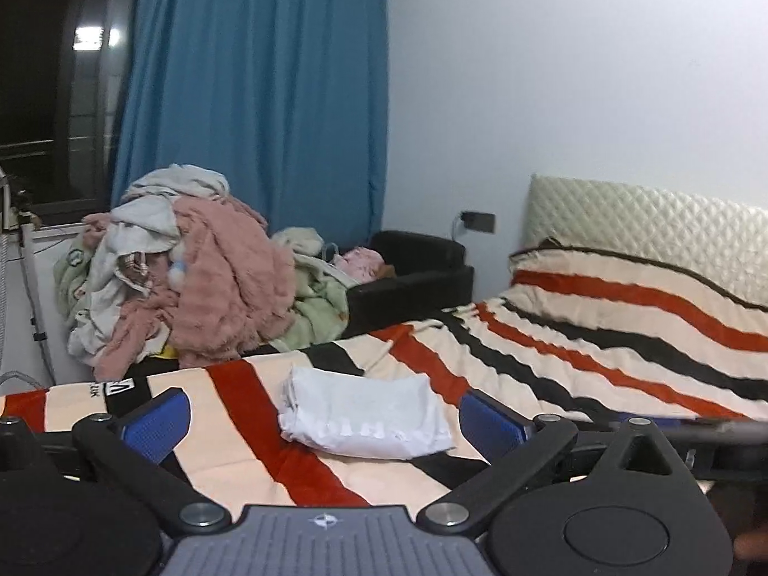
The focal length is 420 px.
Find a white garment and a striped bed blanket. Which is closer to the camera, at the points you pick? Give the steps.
White garment: at (329, 411), depth ≈ 64.9 cm
Striped bed blanket: at (591, 335), depth ≈ 100.4 cm
Comparison: 64.9 < 100.4
Closer: white garment
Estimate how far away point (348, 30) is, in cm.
195.6
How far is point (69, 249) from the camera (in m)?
1.366
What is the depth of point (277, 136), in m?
1.859
